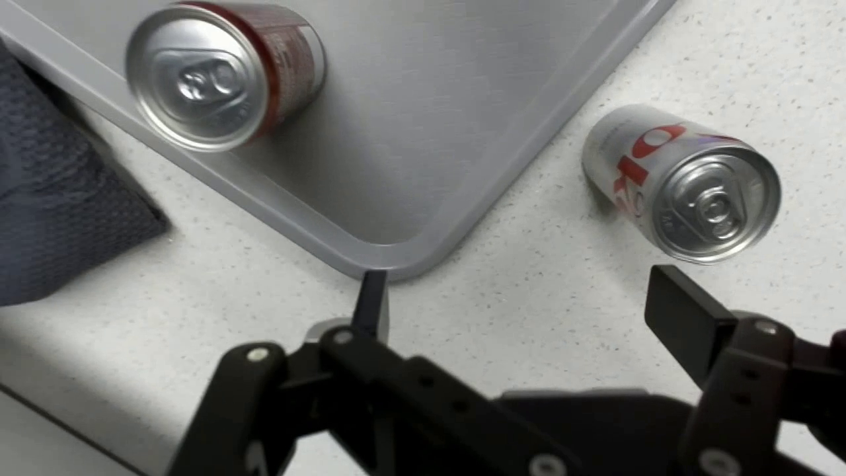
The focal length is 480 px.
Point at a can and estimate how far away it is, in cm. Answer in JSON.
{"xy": [634, 158], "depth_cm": 22.7}
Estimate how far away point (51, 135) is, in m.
0.253
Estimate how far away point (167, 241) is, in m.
0.331
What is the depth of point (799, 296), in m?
0.340
